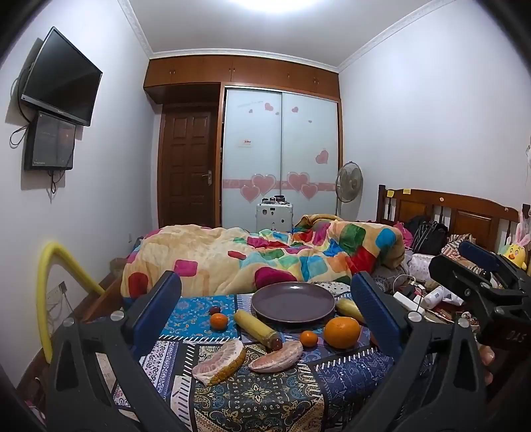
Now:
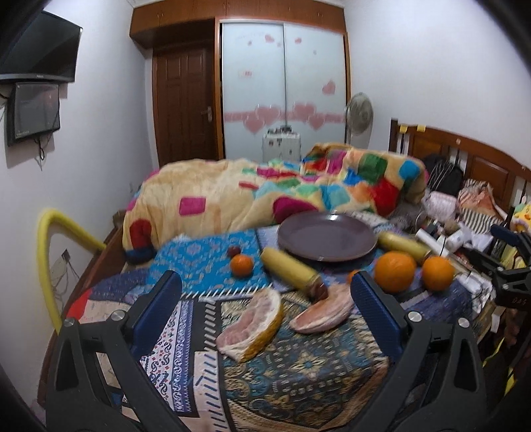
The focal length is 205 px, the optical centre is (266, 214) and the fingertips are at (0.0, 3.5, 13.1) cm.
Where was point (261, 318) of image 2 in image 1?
[226, 358]
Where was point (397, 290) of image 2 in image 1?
[341, 347]
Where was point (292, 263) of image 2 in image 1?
[257, 322]
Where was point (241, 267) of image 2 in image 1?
[218, 322]
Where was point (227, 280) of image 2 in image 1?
[206, 331]
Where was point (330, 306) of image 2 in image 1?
[279, 355]
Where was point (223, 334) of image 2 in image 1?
[198, 366]
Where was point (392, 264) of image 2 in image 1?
[336, 327]
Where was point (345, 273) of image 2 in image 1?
[300, 332]
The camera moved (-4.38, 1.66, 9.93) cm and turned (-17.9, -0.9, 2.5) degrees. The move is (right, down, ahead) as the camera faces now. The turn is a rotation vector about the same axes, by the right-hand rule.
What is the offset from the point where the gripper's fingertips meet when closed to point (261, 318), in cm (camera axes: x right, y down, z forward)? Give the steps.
In image 1: (226, 358)
Lens distortion: too large to triangulate
Depth: about 21.1 cm
Right of the camera: about -0.6 cm
Down from the camera: about 11.9 cm
From the fingertips = (right, down, depth) - fingertips = (-0.6, 11.9, 21.1) - (0.0, 3.5, 13.1) = (-0.6, 8.4, 8.0) cm
Would the fingertips close on that exact spot? no
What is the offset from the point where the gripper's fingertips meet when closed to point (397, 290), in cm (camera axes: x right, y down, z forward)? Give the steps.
In image 1: (341, 347)
Lens distortion: too large to triangulate
Depth: about 22.9 cm
Right of the camera: about 18.5 cm
Down from the camera: about 10.7 cm
From the fingertips = (right, down, depth) - fingertips = (18.5, 10.7, 22.9) - (0.0, 3.5, 13.1) = (18.5, 7.2, 9.8) cm
Would the fingertips close on that exact spot? no
